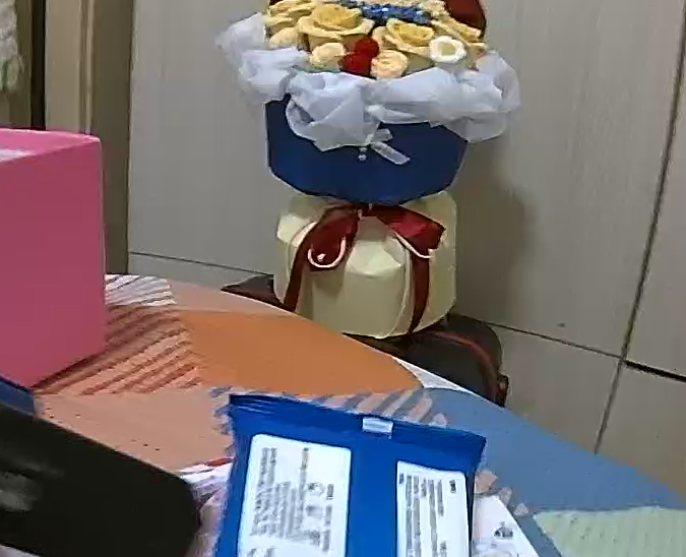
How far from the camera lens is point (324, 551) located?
19.2cm

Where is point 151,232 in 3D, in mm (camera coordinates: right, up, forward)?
(-270, 73, 1072)

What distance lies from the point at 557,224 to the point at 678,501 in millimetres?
586

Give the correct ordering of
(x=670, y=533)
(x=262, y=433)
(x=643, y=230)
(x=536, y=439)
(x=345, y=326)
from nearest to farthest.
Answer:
(x=262, y=433)
(x=670, y=533)
(x=536, y=439)
(x=345, y=326)
(x=643, y=230)

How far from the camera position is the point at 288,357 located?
0.42 m

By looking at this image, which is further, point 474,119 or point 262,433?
point 474,119

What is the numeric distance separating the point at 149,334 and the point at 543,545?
24.1 cm

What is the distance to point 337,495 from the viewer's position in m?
0.21

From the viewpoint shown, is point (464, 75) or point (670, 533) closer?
point (670, 533)

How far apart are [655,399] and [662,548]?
66.2 centimetres

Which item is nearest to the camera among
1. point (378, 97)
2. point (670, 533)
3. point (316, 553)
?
point (316, 553)

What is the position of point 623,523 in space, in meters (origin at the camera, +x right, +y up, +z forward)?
(0.125, -0.100, 0.303)

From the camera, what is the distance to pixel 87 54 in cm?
116.4

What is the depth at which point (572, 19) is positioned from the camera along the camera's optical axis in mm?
825

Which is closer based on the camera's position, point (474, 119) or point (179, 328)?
point (179, 328)

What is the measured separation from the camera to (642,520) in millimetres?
310

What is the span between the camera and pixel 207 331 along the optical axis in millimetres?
434

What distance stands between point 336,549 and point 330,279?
1.884 feet

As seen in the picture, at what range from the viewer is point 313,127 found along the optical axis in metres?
0.65

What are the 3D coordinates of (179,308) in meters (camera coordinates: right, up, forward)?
(-0.102, -0.017, 0.471)

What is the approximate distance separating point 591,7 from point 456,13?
7.59 inches

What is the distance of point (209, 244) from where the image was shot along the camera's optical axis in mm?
1049

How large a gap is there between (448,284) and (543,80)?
276 millimetres
